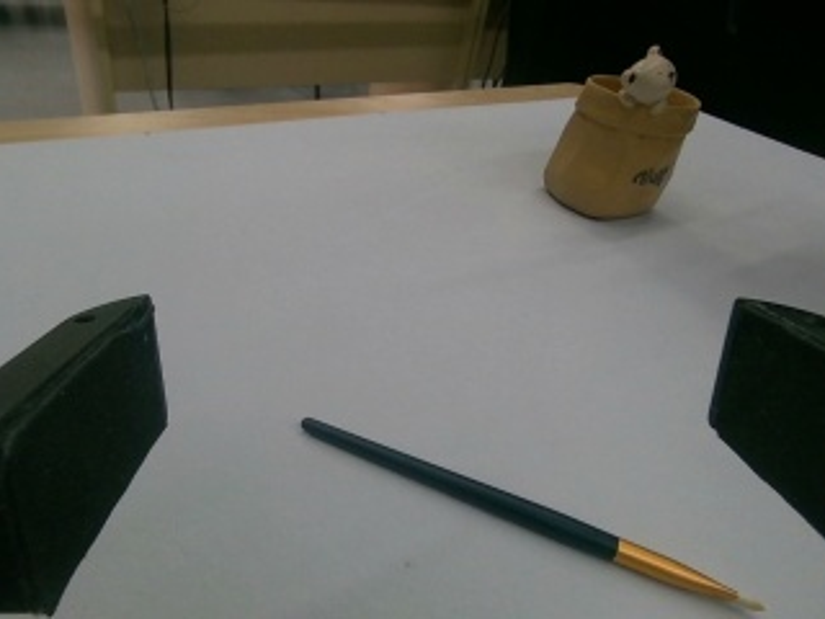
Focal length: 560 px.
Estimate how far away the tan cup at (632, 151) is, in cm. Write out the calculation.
True span ≈ 7.6 cm
Endpoints: (568, 121), (672, 171)
Span in the image = √((672 − 568)² + (171 − 121)²) = 115 px
Depth = focal length × true span ÷ span in the image = 560 × 7.6 ÷ 115 = 37.0 cm
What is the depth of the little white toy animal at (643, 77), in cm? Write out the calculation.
True span ≈ 2.9 cm
Endpoints: (631, 64), (664, 101)
Span in the image = √((664 − 631)² + (101 − 64)²) = 50 px
Depth = focal length × true span ÷ span in the image = 560 × 2.9 ÷ 50 = 32.5 cm
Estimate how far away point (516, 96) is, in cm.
65.6
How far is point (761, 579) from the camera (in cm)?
17.9
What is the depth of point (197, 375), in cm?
21.6
